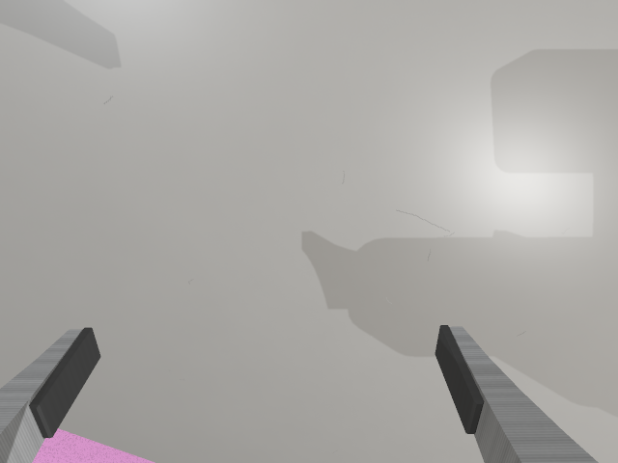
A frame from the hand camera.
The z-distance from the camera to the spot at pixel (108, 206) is 23.4cm.
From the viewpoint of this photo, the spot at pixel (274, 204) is 23.4cm away.
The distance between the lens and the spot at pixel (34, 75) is 20.2cm.
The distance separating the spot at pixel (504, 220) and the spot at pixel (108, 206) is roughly 22.7cm.
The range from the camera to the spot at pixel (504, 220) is 24.0cm.
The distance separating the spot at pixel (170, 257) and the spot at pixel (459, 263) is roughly 17.5cm.
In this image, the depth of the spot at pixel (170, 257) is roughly 25.0cm.
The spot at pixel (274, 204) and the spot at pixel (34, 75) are 13.4cm apart.
